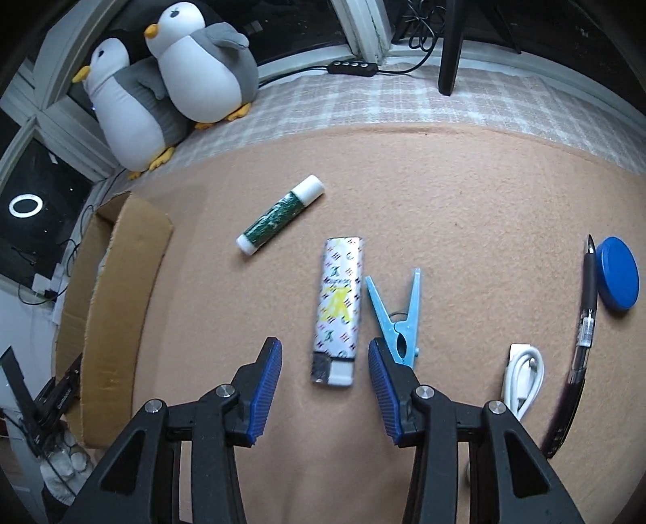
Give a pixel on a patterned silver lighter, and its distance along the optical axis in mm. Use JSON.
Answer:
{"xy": [338, 306], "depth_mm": 131}

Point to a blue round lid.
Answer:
(618, 277)

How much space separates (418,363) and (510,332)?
5.5cm

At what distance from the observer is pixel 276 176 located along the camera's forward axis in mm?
196

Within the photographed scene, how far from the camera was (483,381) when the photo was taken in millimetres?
103

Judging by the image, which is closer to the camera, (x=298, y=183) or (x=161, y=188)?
(x=298, y=183)

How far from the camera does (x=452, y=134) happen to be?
0.156 metres

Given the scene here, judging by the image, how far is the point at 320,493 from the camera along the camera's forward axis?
0.353 ft

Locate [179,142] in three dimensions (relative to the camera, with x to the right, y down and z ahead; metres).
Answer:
(-0.244, -0.231, 0.318)

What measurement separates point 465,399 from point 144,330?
0.268 metres

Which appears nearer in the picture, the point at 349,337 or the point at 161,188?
the point at 349,337

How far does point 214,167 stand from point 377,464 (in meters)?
0.307

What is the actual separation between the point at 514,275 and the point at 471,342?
0.047m

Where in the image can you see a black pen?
(586, 318)

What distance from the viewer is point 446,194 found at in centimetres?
14.2

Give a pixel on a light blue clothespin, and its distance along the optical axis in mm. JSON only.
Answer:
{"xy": [408, 328], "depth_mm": 115}

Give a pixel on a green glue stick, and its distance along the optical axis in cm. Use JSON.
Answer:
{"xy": [280, 222], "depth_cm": 16.6}

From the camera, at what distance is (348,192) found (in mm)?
167

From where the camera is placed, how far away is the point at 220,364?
0.156 metres

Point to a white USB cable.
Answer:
(522, 375)

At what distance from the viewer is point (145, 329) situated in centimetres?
19.6

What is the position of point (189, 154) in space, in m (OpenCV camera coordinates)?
(-0.192, -0.179, 0.285)
